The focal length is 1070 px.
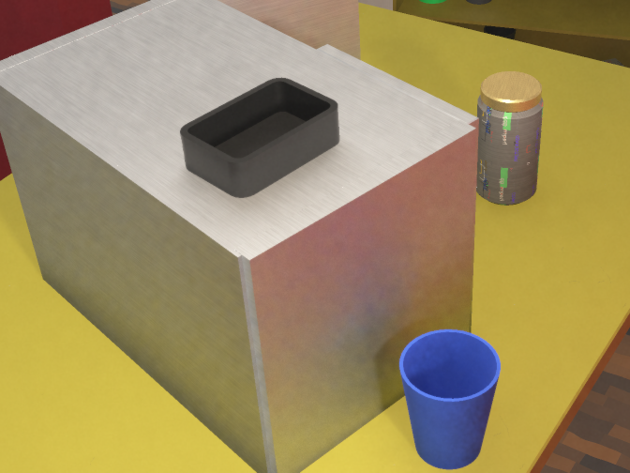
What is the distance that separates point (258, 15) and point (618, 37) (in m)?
0.936

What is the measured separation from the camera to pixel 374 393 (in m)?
0.939

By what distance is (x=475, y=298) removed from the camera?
3.519 feet

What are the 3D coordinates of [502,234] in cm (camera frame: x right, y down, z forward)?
(20.2, -0.3, 115.1)

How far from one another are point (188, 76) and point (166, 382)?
28.0 centimetres

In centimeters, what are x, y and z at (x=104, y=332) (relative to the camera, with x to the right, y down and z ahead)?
(-20.8, 9.5, 106.3)

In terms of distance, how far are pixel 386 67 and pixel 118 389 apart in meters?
0.646

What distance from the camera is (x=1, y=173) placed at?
2571 millimetres

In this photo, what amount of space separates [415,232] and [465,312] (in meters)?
0.145

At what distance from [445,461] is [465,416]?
0.211 ft

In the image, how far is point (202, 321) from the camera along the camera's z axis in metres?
0.856

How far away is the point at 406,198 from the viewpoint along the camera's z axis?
0.842 metres

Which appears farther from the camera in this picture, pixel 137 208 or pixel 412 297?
pixel 412 297

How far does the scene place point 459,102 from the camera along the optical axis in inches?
53.85

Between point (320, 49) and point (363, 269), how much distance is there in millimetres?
245

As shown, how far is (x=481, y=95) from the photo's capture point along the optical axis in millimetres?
1133

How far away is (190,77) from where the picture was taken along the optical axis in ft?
3.146

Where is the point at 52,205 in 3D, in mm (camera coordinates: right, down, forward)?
(-245, -29, 1008)

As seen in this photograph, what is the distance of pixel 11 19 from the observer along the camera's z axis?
2.208m
